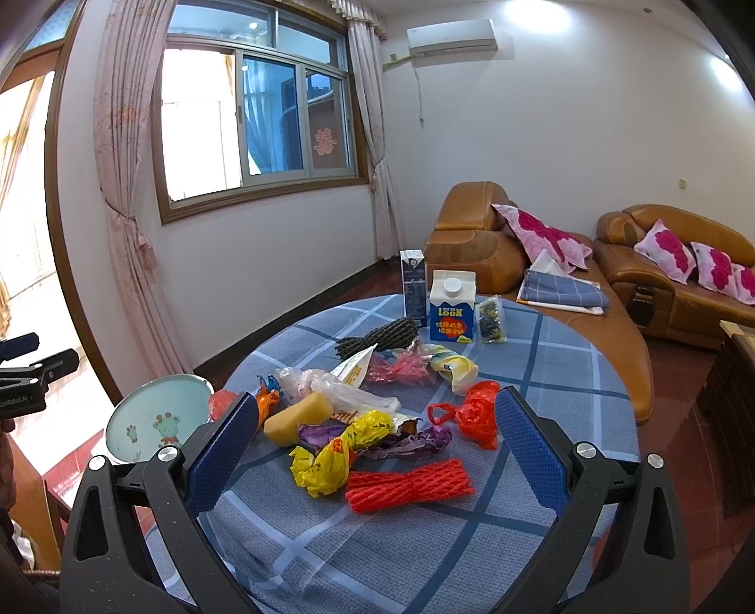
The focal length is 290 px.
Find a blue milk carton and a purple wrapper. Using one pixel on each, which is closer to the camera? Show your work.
Blue milk carton: pixel (454, 288), depth: about 44.2 cm
Purple wrapper: pixel (428, 442), depth: about 25.3 cm
Comparison: 25.3 < 44.2
Answer: purple wrapper
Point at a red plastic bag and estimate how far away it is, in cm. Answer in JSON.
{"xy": [475, 414], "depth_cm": 26.7}
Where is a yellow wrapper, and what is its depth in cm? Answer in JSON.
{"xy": [323, 474], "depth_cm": 22.4}
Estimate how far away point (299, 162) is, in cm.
186.4
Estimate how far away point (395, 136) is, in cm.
248.7
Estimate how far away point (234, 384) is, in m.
0.398
